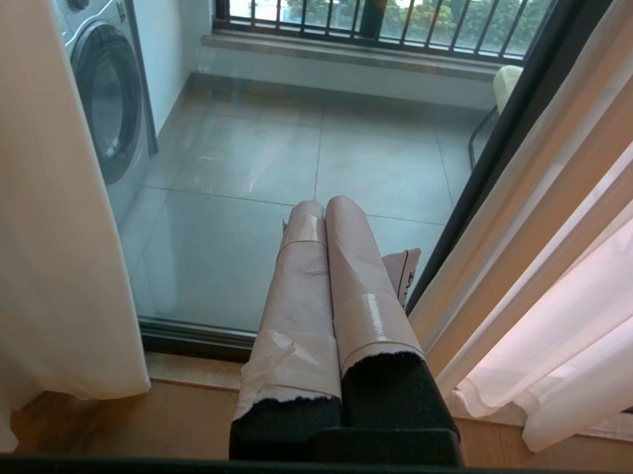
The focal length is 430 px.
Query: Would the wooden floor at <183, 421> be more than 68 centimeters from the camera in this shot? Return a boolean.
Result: True
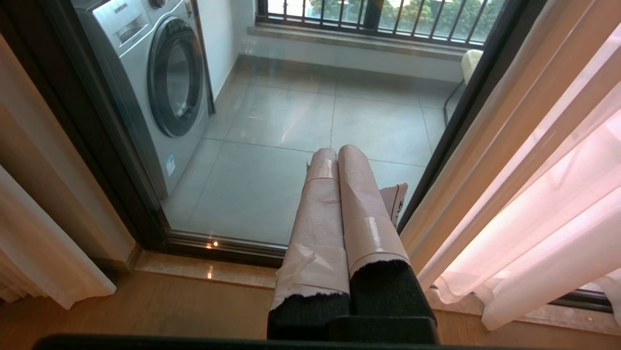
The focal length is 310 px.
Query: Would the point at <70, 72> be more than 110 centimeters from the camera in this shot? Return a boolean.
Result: False
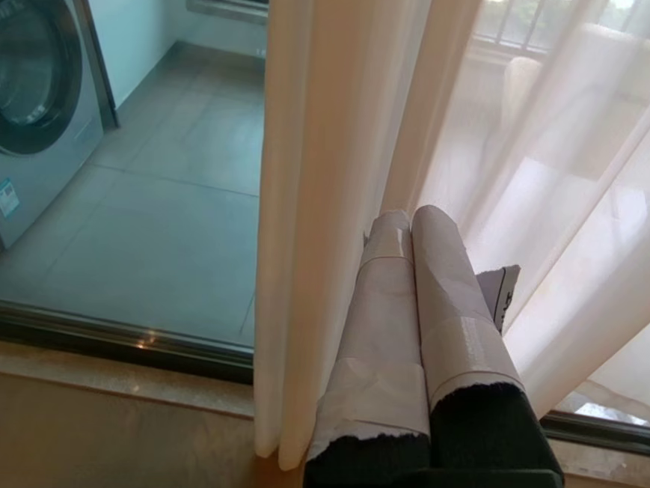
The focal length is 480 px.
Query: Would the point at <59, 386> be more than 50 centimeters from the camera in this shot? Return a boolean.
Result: True
